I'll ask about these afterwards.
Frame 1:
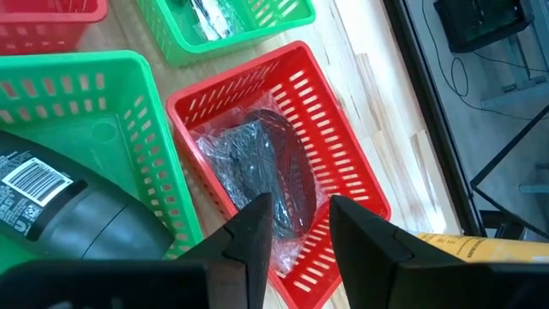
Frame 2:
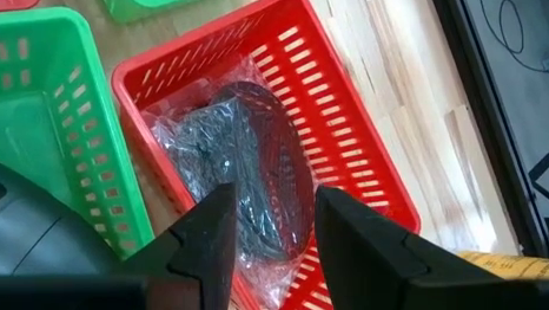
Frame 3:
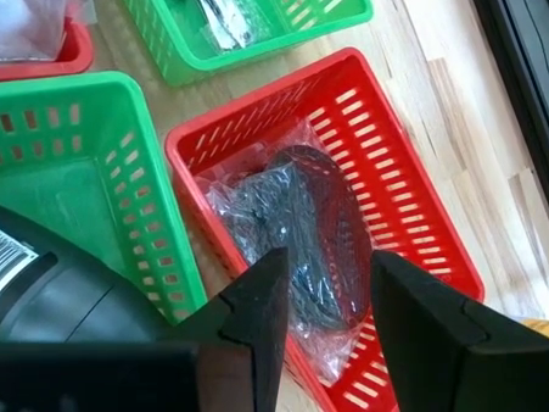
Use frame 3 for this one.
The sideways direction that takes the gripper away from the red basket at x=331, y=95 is left.
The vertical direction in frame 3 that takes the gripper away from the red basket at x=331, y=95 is down.
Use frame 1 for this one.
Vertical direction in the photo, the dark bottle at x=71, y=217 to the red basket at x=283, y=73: up.
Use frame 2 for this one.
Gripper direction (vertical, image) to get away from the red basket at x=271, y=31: down.
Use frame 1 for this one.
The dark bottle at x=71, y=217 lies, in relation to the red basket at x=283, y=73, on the left side of it in the image.
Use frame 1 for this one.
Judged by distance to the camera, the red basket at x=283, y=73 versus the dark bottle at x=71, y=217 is farther.
